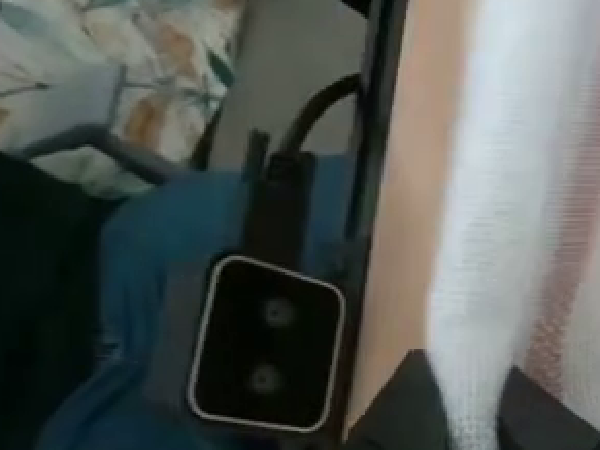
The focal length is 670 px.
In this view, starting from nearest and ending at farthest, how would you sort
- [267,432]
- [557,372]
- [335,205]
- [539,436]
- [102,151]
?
[539,436] < [557,372] < [267,432] < [335,205] < [102,151]

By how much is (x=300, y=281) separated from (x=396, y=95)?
0.241 feet

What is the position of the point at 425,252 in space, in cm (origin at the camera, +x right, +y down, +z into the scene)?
(3.6, 0.8, 18.7)

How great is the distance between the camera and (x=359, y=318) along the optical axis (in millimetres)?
200

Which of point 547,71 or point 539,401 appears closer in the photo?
point 539,401

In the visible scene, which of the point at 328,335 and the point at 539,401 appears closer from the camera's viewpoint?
the point at 539,401

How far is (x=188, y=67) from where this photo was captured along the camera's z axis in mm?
2259

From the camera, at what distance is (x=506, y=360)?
9.6 cm

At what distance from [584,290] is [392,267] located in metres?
0.078

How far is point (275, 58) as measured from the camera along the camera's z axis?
2080mm

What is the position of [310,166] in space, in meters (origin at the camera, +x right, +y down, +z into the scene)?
(0.004, -0.018, 0.214)

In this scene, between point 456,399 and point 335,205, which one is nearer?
point 456,399

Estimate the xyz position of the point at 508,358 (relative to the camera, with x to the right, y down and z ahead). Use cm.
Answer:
(3.2, 2.0, 9.8)

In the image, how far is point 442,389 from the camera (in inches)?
3.37

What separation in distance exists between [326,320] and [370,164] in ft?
0.190

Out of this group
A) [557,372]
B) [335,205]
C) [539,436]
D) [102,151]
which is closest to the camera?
[539,436]

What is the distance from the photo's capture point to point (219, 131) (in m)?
2.206

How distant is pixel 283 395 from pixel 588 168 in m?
0.099

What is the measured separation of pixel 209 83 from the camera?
2281 millimetres

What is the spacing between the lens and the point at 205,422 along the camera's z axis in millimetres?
169

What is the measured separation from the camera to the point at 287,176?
20.8 cm

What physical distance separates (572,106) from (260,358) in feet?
0.328
